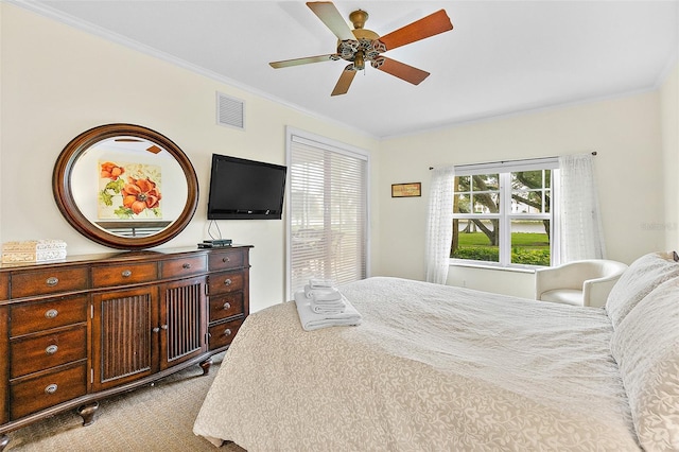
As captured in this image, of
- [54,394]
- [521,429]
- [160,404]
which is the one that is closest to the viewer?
[521,429]

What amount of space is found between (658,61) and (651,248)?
186 centimetres

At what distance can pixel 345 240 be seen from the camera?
486 cm

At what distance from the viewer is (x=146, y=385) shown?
95.2 inches

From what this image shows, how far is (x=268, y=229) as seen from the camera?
3635mm

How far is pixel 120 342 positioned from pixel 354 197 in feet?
11.9

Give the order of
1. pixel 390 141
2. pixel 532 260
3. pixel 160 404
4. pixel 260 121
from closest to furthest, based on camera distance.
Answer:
pixel 160 404, pixel 260 121, pixel 532 260, pixel 390 141

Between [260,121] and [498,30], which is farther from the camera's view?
[260,121]

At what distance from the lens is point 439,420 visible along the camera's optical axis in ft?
3.59

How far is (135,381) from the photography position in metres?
2.18

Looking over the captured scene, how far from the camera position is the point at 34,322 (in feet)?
5.93

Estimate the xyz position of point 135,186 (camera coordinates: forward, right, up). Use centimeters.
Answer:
(260, -167, 33)

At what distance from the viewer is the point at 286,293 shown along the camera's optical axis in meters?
3.76

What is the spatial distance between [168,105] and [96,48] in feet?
1.92

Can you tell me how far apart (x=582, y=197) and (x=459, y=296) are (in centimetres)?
242

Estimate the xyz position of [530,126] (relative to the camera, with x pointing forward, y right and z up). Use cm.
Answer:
(403, 243, 126)

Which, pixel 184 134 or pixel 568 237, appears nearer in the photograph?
pixel 184 134

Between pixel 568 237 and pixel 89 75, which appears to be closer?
pixel 89 75

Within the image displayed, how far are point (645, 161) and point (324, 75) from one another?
3.52 m

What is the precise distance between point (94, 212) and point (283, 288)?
199 centimetres

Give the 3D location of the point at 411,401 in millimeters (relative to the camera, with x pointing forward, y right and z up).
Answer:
(1172, 265, -649)

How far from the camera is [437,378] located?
1181 mm

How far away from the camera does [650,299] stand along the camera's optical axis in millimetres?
1385
